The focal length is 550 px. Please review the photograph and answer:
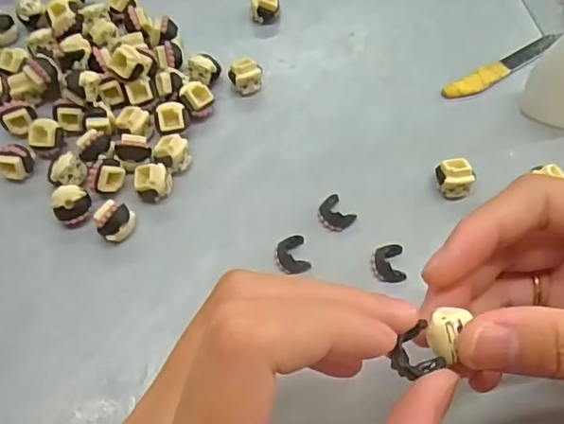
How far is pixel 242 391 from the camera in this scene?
10.8 cm

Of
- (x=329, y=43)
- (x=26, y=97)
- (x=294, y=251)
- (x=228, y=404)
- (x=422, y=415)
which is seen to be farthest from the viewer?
(x=329, y=43)

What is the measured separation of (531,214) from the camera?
0.542 ft

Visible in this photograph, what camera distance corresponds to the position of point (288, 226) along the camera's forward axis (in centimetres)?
24.3

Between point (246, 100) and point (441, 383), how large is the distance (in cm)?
18.0

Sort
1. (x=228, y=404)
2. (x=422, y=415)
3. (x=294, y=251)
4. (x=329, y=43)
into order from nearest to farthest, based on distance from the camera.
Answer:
1. (x=228, y=404)
2. (x=422, y=415)
3. (x=294, y=251)
4. (x=329, y=43)

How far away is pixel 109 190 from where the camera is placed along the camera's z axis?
9.64 inches

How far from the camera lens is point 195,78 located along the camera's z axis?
27.2 cm

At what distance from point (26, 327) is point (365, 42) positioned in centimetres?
21.5

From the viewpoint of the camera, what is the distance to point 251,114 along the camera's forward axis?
10.79 inches

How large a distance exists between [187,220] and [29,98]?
10.2 cm

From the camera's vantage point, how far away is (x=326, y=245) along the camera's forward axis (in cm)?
24.0

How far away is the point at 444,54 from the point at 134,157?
0.17 m

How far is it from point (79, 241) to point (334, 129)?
0.13 meters

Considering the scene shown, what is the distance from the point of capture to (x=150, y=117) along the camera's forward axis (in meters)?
0.26

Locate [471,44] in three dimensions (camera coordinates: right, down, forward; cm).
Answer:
(10.0, -8.9, 29.0)

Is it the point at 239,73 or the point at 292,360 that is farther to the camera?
the point at 239,73

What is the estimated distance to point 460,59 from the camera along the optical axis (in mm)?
284

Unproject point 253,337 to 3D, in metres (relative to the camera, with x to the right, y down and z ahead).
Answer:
(-0.006, 0.025, 0.109)

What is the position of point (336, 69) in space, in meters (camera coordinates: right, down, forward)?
(0.028, -0.074, 0.286)

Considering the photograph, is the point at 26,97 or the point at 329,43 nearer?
the point at 26,97

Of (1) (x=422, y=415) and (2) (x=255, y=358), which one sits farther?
(1) (x=422, y=415)
